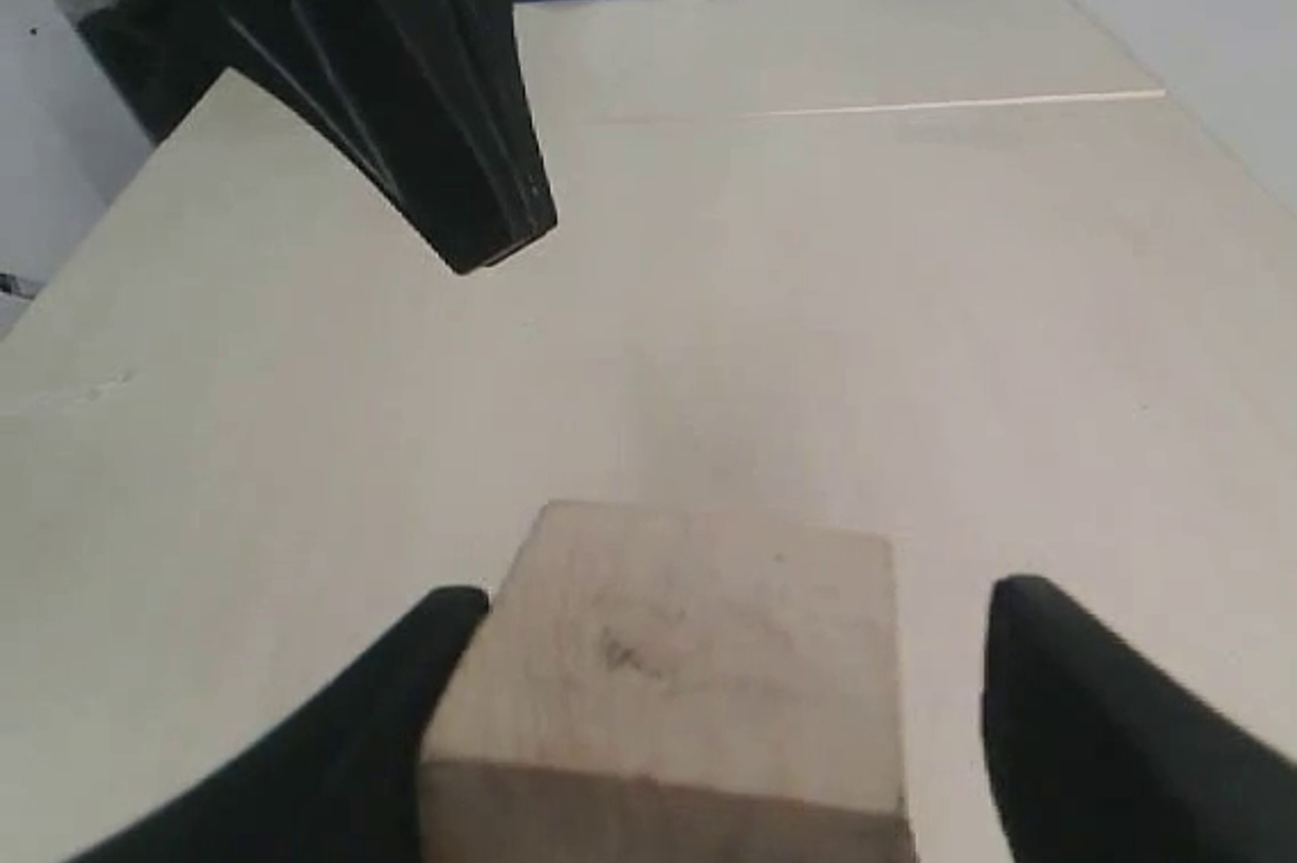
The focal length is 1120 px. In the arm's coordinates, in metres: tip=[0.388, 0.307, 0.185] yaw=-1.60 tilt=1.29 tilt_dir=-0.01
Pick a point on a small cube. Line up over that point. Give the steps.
Small cube: pixel (688, 672)
Spot straight below the gripper: (741, 667)
Gap right in the image ~ -0.005 m
Gap up in the image ~ -0.014 m
Image right, in the arm's axes = (cos(yaw), sin(yaw)) = (cos(-1.60), sin(-1.60)) = (-0.029, -1.000)
Image up, in the arm's axes = (-sin(yaw), cos(yaw)) = (1.000, -0.029)
Move = gap right * image right + gap up * image up = -0.005 * (-0.029, -1.000) + (-0.014) * (1.000, -0.029) = (-0.014, 0.005) m
Target = tip + move = (0.388, 0.307) + (-0.014, 0.005) = (0.374, 0.312) m
Distance to move = sqrt((-0.014)**2 + 0.005**2) = 0.015 m
Already lined up (within 0.02 m)? 0.015 < 0.02, so yes
